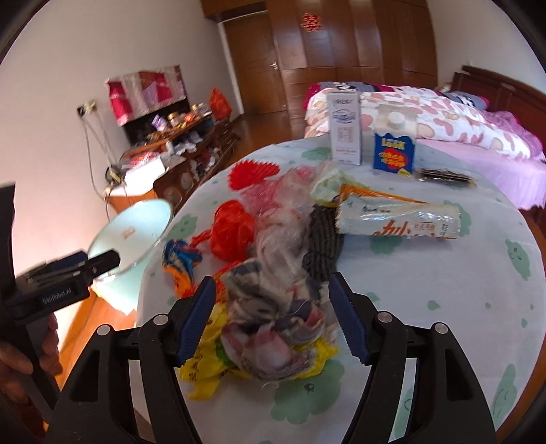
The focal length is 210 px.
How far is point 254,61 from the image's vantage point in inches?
117.81

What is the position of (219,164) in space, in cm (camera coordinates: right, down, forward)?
(-46.0, -53.5, 181.8)

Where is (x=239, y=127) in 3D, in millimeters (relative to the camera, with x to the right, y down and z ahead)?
(-497, -1578, 3163)

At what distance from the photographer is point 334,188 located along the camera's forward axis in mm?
206

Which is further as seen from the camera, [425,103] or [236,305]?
[425,103]

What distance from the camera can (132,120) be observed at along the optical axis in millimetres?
1108

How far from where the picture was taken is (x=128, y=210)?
1.325 feet

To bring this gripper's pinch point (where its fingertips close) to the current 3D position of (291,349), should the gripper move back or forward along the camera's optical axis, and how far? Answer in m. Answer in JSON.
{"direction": "back", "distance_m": 0.021}

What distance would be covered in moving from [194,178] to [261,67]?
297.8 cm

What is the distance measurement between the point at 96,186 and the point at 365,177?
1504mm

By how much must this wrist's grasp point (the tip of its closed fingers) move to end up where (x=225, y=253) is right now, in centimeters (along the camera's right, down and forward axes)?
(-4.5, -0.8, 7.3)

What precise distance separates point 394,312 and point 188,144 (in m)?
1.55

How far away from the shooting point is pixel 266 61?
2958 millimetres

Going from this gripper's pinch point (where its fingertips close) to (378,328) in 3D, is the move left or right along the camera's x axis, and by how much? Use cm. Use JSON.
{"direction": "right", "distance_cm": 3.9}

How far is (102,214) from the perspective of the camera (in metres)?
1.10

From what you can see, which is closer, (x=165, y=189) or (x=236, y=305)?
(x=236, y=305)

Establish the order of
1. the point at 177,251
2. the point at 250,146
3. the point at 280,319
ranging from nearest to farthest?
the point at 280,319
the point at 177,251
the point at 250,146

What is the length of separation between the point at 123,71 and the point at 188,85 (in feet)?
3.62

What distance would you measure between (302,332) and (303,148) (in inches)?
14.98

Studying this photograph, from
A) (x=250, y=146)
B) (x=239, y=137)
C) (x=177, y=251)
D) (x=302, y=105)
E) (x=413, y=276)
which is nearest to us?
(x=413, y=276)

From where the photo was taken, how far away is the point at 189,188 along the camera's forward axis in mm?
1413

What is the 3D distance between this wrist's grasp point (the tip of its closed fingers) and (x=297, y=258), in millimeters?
58

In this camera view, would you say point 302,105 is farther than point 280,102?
No

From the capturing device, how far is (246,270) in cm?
13.5

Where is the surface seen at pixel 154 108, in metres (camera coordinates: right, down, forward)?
(-0.915, -0.914, 1.294)

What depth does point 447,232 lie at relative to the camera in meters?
0.17

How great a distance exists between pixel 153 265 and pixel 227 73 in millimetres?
4029
